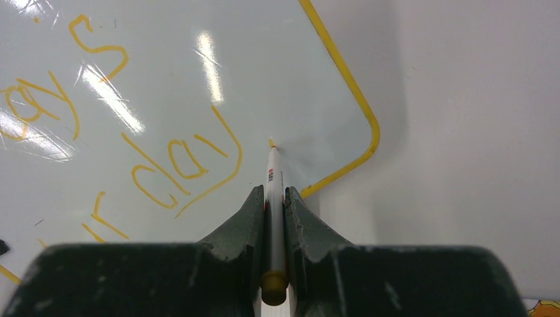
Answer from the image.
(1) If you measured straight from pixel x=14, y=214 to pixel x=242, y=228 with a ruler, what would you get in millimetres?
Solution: 260 millimeters.
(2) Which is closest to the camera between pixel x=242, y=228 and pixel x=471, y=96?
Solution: Pixel x=242, y=228.
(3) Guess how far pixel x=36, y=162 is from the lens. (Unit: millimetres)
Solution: 222 millimeters.
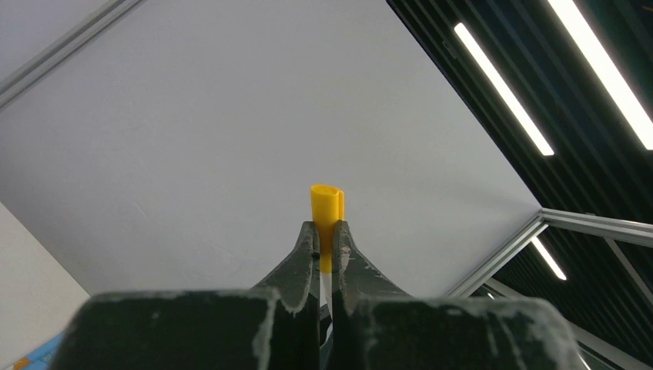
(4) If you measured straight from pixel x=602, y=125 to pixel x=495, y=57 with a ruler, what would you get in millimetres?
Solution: 794 millimeters.
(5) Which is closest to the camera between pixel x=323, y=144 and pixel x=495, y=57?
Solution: Pixel x=323, y=144.
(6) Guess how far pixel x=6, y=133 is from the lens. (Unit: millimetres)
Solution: 723 millimeters.
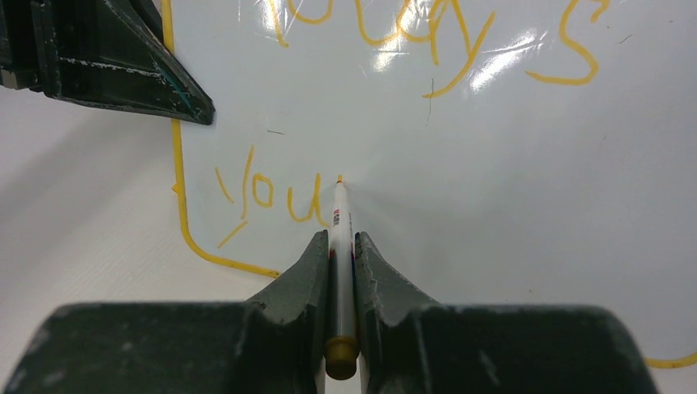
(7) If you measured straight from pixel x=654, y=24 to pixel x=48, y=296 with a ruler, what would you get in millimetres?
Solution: 419 millimeters.
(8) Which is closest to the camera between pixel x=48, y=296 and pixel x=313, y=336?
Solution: Pixel x=313, y=336.
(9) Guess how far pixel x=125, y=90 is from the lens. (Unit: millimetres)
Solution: 210 millimeters.
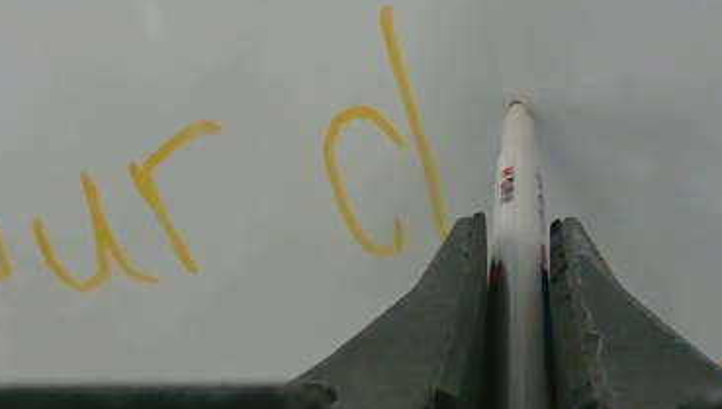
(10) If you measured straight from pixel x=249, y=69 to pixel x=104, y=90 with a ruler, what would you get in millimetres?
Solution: 39 millimeters.
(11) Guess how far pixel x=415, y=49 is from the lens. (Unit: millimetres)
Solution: 211 millimeters.
